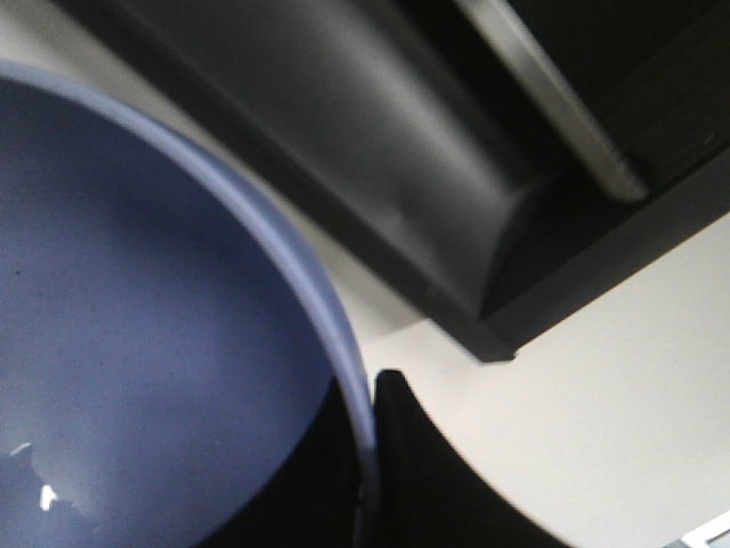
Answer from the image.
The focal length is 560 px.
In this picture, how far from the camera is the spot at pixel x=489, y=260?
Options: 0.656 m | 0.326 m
0.326 m
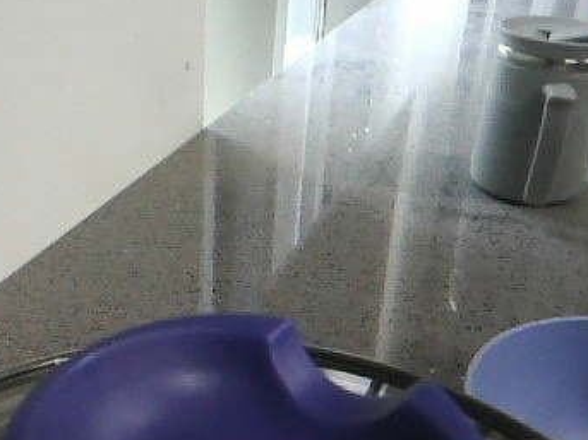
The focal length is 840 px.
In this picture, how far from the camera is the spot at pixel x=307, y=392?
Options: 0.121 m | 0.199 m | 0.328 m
0.121 m
